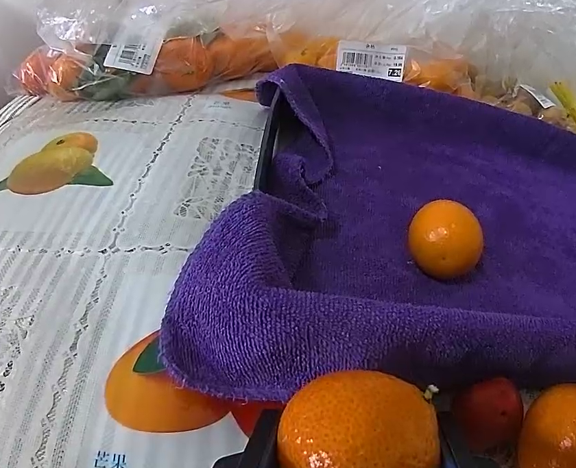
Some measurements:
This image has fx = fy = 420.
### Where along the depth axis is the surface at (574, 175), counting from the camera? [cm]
27.9 centimeters.

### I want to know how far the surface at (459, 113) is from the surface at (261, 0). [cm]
15.3 centimeters.

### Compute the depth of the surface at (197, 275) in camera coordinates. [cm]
12.4 centimeters.

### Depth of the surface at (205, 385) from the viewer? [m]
0.120 meters.

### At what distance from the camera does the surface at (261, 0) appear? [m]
0.224 meters.

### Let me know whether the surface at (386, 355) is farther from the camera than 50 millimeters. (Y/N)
Y.

